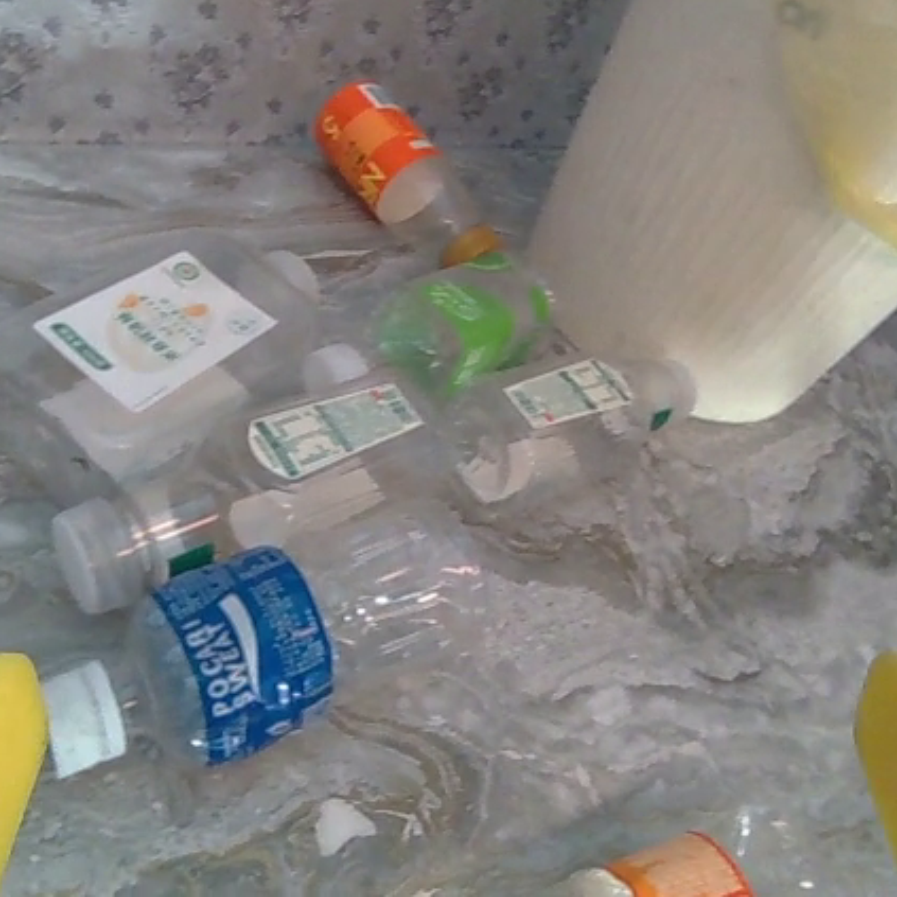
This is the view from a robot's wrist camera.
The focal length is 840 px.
> If the end effector should aim straight at the small white scrap seen at (344, 821), what in-plane move is needed? Measure in cm. Answer in JSON. Positive means right and down.
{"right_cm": -3.6, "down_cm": 19.9}
> Left or right: which way must the jaws travel to line up with the white-capped bottle seen at (244, 647)? Answer in JSON.
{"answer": "left"}
> Tell me the along-axis distance from the gripper's tips to the white-capped bottle seen at (244, 647). Measure in cm. Answer in JSON.
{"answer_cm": 13.5}
> How much reach is still needed along the approach axis to get level with the small white scrap seen at (344, 821)? Measure in cm. Answer in JSON.
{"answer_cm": 13.4}
